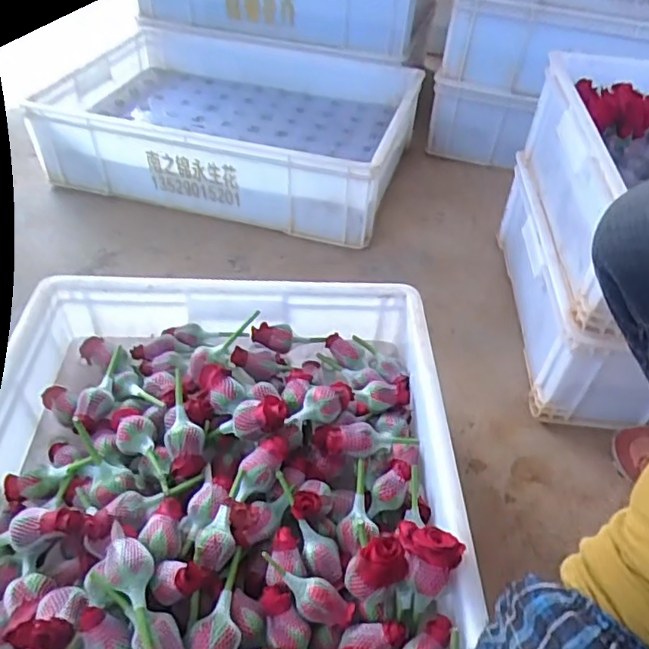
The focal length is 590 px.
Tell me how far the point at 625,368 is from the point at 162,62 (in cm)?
107.3

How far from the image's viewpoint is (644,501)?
0.261 metres

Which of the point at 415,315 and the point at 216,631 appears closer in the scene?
the point at 216,631

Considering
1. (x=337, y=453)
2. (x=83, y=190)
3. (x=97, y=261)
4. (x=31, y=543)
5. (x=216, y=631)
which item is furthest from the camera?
(x=83, y=190)

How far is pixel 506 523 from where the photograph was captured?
2.103ft

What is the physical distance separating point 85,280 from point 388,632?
47.7 centimetres

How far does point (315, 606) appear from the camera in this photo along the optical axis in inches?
17.94

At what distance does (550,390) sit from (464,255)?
354mm

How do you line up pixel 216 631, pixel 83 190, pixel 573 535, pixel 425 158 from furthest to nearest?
pixel 425 158 → pixel 83 190 → pixel 573 535 → pixel 216 631

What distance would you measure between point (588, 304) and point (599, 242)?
0.621 feet

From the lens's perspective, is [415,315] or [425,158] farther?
[425,158]

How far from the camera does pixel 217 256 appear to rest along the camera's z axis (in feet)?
3.151

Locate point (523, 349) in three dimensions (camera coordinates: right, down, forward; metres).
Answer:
(0.287, 0.037, 0.847)

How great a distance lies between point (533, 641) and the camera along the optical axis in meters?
0.276

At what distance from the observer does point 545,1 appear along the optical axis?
1.002m

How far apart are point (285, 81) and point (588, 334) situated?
86.3 centimetres

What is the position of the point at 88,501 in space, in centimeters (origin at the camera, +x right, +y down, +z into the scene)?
(-21.1, 15.9, 52.5)

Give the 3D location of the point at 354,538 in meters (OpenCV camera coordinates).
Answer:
(0.026, 0.185, 0.505)

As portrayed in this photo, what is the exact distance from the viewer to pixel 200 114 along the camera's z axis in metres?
1.128

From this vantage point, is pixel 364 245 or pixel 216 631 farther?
pixel 364 245

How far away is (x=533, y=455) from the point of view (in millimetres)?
726

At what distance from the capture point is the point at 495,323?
904 millimetres

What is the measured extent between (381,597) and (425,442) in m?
0.161
